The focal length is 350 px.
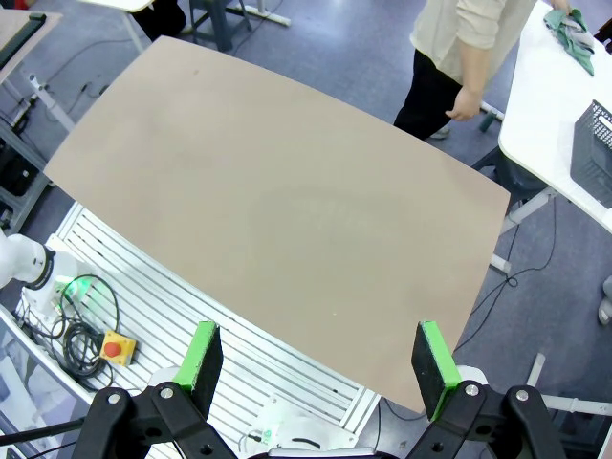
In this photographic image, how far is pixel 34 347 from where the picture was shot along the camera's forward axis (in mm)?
729

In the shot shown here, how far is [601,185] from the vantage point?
76.7 cm

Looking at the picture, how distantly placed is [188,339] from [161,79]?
2.469 feet

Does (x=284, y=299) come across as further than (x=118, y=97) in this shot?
No

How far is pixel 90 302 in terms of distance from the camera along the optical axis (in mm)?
838

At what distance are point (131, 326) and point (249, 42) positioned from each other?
2060mm

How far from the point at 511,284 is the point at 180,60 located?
185.8cm

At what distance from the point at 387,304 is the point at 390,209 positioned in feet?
0.72

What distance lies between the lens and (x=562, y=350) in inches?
60.25

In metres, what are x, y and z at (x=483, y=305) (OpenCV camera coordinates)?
(0.917, 0.361, 1.620)

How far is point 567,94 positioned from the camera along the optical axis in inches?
37.44

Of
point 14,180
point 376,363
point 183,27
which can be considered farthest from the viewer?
point 183,27

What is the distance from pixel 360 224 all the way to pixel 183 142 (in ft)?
1.61

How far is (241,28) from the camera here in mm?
2104

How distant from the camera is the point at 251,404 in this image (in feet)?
2.54

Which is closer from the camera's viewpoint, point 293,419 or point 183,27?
point 293,419

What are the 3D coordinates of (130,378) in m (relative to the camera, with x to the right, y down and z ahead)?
(-0.471, 0.378, 0.783)

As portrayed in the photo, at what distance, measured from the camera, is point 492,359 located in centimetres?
153.4

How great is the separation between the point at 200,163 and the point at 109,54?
2.23 metres

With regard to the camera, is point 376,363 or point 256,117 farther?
point 256,117

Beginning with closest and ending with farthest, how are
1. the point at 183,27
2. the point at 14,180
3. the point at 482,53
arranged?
the point at 482,53 < the point at 14,180 < the point at 183,27

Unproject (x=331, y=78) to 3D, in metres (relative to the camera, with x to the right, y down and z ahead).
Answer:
(0.150, -0.991, 2.025)

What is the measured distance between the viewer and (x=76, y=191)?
78.8cm
